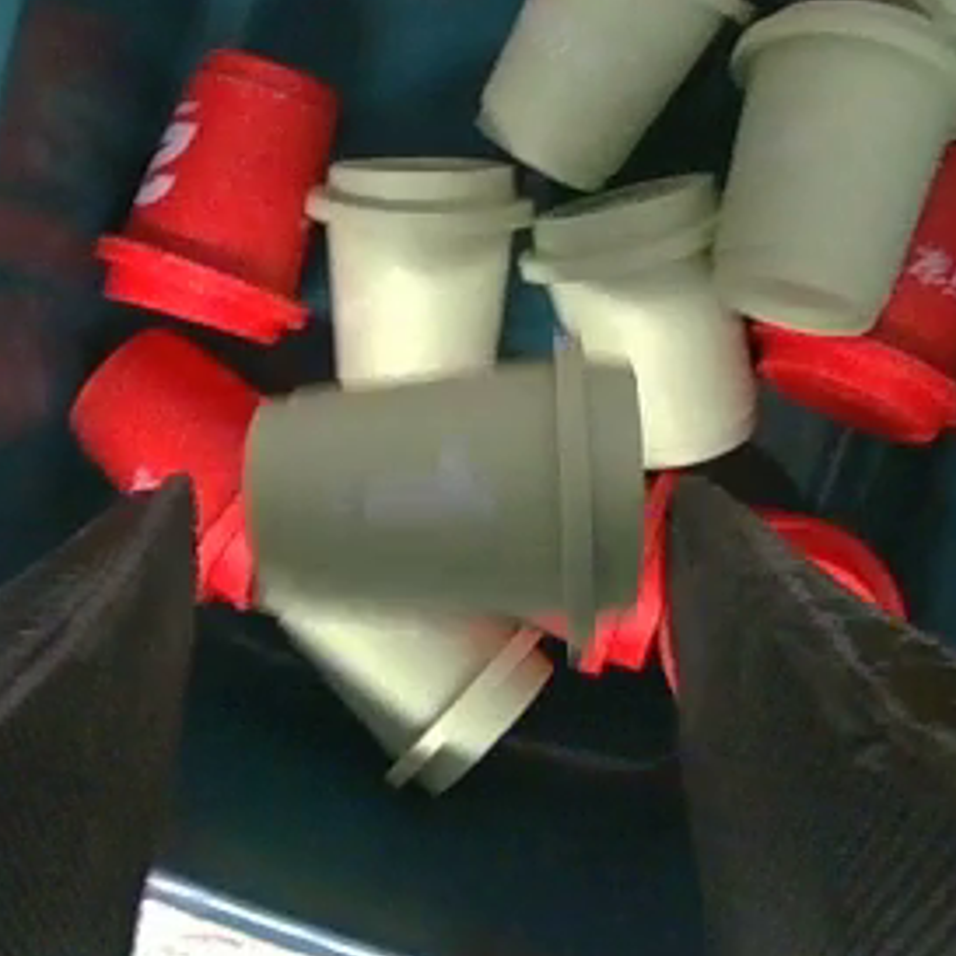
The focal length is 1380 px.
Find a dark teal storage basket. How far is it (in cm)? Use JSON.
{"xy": [530, 894], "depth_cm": 21.5}
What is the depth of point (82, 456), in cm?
24.4
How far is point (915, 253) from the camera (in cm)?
21.2
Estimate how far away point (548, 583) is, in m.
0.142
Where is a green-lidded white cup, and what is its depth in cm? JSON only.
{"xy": [856, 89], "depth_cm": 19.3}
